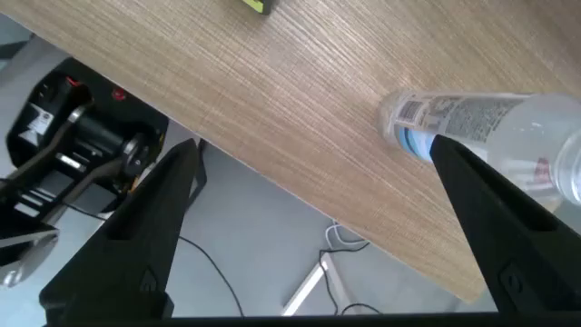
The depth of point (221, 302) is 1153 mm.
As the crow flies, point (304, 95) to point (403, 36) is 106 mm.
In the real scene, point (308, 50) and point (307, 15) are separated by 28 mm, point to point.
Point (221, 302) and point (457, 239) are 1037 mm apart.
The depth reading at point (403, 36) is 274 mm.
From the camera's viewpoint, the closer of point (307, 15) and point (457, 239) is point (307, 15).
